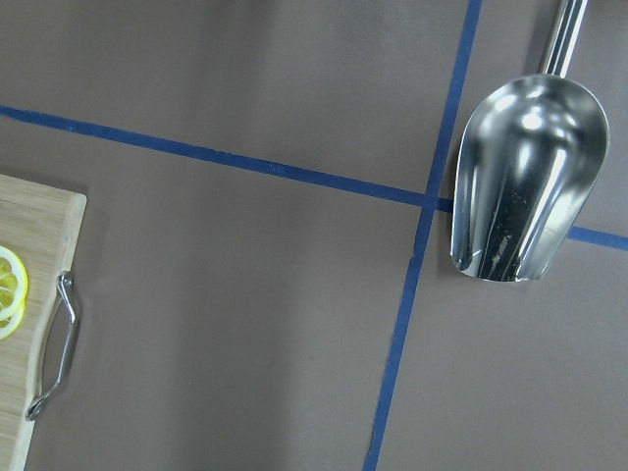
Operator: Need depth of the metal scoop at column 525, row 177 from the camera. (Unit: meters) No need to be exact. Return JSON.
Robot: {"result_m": 0.32}
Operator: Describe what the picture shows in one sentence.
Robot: A shiny scoop lies on a grey surface marked with crossing blue lines, while part of a pale board with a curved handle and something round and yellow on it shows at the left edge.
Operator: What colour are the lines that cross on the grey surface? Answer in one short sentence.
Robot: The lines are blue.
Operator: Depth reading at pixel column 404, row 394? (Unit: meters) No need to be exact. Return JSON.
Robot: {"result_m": 0.35}
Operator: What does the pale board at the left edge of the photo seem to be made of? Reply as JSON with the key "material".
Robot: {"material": "wood"}
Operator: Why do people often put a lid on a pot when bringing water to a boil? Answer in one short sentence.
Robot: A lid traps heat so the water boils faster.
